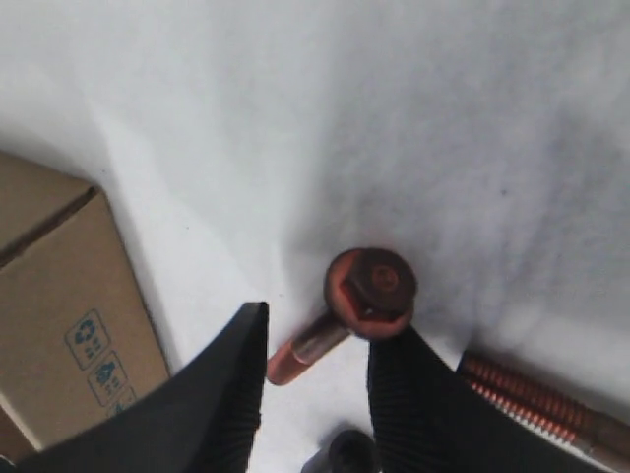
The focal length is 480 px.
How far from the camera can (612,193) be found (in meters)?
0.08

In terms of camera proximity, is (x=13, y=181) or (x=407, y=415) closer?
(x=407, y=415)

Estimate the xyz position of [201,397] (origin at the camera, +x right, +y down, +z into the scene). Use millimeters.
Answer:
(-19, 28, 76)

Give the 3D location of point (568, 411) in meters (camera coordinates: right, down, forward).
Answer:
(0.052, 0.042, 0.104)

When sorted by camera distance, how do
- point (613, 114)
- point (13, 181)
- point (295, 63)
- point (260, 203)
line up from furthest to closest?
point (13, 181) → point (260, 203) → point (295, 63) → point (613, 114)

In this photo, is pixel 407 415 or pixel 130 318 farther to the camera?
pixel 130 318

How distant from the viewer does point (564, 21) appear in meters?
0.07

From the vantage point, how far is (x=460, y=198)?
93 millimetres

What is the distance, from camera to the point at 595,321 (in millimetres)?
94

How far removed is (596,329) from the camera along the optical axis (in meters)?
0.10

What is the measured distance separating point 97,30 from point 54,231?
57mm

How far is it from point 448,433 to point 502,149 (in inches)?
1.86

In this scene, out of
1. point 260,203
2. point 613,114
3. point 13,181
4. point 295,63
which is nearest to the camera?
point 613,114

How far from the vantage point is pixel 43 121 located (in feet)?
0.47

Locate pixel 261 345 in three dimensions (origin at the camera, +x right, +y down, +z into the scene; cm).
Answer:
(-1.4, 2.9, 11.0)

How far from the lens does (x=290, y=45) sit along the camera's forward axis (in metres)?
0.09

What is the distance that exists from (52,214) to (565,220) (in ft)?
0.42

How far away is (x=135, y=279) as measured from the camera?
0.17m

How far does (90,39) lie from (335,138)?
0.07 metres

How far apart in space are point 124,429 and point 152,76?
0.255ft

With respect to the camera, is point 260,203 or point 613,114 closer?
point 613,114

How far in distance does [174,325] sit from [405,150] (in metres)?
0.12

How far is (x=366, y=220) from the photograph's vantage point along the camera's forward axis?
0.11 metres
